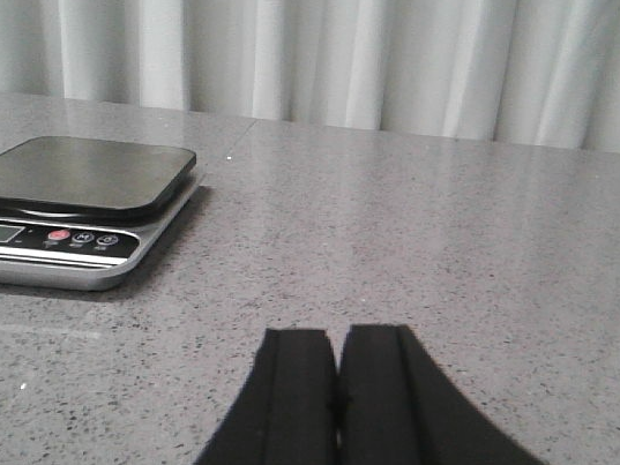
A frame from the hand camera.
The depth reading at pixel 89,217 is 14.1in.
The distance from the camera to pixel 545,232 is 18.8in.
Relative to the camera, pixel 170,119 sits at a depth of 29.1in.
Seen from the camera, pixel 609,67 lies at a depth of 29.2in.
